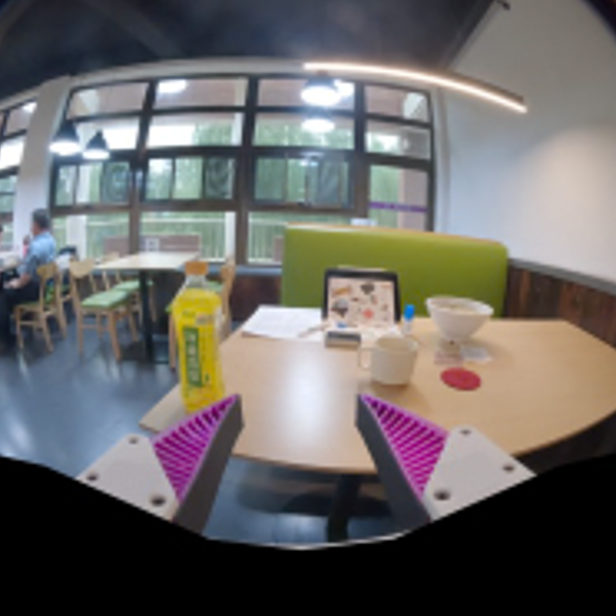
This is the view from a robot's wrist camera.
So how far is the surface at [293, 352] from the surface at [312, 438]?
Looks like 29.0 cm.
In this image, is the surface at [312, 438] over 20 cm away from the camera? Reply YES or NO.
YES
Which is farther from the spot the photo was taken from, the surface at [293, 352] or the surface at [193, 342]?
The surface at [293, 352] sits farther back.
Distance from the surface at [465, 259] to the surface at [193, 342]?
roughly 142.4 cm
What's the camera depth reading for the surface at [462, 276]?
It's about 136.3 cm away.
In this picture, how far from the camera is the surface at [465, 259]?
The camera is 135.0 cm from the surface at [465, 259].
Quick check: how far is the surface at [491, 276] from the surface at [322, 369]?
Roughly 128.3 cm in a straight line.
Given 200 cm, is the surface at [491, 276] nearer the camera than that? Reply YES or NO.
YES
